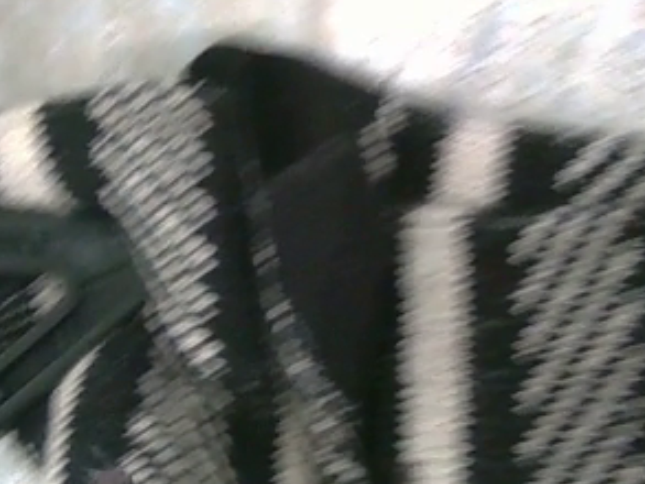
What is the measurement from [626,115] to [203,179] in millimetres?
67

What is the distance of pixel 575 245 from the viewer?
0.125 m

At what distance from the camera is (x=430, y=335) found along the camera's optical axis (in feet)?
0.459

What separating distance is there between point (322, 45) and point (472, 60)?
0.031m

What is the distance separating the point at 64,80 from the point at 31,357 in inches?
3.16

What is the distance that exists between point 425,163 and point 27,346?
2.76 inches

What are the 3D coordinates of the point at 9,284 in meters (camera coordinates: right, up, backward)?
(-0.051, -0.007, -0.146)

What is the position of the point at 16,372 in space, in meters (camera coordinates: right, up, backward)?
(-0.047, -0.020, -0.138)

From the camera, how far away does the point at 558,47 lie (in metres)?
0.137

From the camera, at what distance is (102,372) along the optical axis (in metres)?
0.138

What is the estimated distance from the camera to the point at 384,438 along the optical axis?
0.468ft

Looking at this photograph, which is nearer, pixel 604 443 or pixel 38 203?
pixel 604 443

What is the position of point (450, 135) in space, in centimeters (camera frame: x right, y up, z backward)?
(2.2, 1.8, -14.5)

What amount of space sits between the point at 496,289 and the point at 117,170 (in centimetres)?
6.2

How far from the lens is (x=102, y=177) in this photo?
14.0 cm

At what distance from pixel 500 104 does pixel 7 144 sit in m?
0.081

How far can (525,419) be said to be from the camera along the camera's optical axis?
0.127 m

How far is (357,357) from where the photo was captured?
14.2 centimetres

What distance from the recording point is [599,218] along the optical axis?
12.3cm

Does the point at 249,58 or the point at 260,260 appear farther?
the point at 249,58
